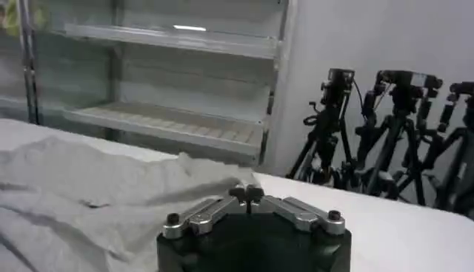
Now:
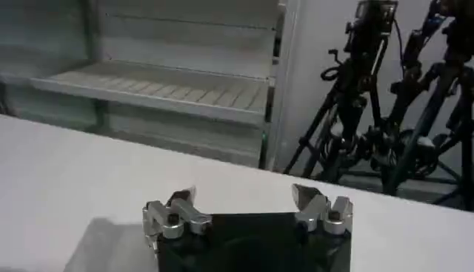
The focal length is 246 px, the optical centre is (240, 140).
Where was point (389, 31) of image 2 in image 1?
[349, 90]
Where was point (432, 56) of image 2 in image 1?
[388, 111]
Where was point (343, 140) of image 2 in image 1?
[321, 170]
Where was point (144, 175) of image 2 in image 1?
[184, 171]
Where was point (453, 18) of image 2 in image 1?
[395, 85]
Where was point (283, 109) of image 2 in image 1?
[272, 149]
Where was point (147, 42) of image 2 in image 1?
[160, 88]
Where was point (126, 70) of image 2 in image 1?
[141, 109]
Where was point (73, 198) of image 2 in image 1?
[141, 180]
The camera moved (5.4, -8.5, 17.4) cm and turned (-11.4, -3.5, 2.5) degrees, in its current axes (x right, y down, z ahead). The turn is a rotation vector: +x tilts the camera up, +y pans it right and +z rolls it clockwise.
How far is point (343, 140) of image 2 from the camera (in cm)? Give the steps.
Match in image 1: (321, 170)
Lens distortion: small
Without the rotation = (321, 170) rotated by (11.4, 3.5, -2.5) degrees = (338, 117)
Disparity in y = 117 − 140 = -23 px
Pixels from centre = 117 − 140 = -23 px
Depth = (focal length × move down − pixels from centre × move ahead) / disparity = (246 × (-8.5) − (-23) × 17.4) / (-23) = (-2091 − (-400.2)) / (-23) = -1690.8 / (-23) = 73.5 cm
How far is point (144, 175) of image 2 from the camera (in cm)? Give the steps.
Match in image 1: (184, 171)
Lens distortion: small
Without the rotation = (184, 171) rotated by (11.4, 3.5, -2.5) degrees = (200, 124)
Disparity in x = 200 − 144 = 56 px
Pixels from centre = 200 − 240 = -40 px
Depth = (focal length × move right − pixels from centre × move ahead) / disparity = (246 × 5.4 − (-40) × 17.4) / 56 = (1328.4 − (-696)) / 56 = 2024.4 / 56 = 36.1 cm
